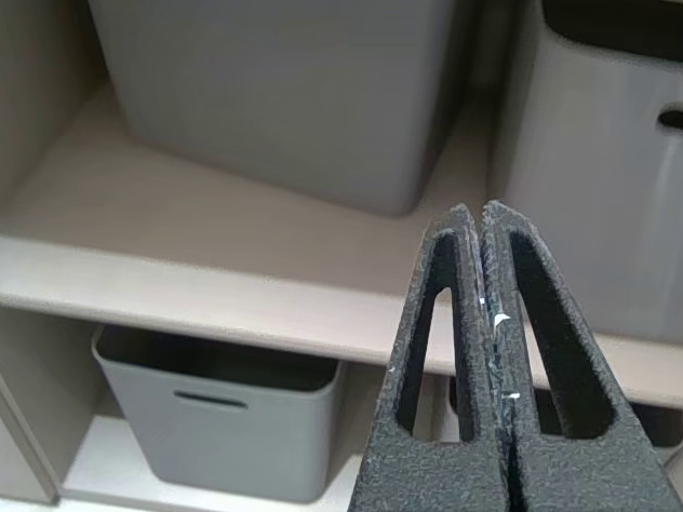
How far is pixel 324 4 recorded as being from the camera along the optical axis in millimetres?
535

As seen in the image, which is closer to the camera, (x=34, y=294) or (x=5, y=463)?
(x=34, y=294)

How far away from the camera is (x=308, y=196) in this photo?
28.19 inches

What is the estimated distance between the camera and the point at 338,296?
63.6 cm

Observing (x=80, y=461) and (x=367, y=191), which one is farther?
(x=80, y=461)

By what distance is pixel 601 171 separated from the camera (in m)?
0.46

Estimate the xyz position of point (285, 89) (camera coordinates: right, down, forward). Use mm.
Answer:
(-46, -145, 615)

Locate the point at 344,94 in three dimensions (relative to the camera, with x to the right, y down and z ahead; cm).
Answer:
(0.4, -13.8, 59.7)

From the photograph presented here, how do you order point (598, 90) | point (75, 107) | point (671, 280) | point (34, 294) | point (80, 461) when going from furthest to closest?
point (80, 461) → point (75, 107) → point (34, 294) → point (671, 280) → point (598, 90)

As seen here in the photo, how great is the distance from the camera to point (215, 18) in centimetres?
58.4

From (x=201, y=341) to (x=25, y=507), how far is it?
307 mm

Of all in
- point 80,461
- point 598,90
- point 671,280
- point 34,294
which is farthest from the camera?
point 80,461

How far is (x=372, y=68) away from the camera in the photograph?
1.861 ft

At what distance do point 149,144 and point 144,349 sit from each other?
0.23 m

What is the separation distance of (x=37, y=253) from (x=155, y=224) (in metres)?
0.10

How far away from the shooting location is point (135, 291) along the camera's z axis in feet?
2.08

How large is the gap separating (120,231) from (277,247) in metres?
0.15

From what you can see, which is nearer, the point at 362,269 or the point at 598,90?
the point at 598,90

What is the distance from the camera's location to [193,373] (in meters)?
0.88

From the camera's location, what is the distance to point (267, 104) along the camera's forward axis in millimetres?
637

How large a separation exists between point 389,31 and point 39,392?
558 millimetres

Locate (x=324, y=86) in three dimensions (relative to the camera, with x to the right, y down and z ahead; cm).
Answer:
(-1.3, -14.4, 59.8)

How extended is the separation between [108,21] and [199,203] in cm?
18.3
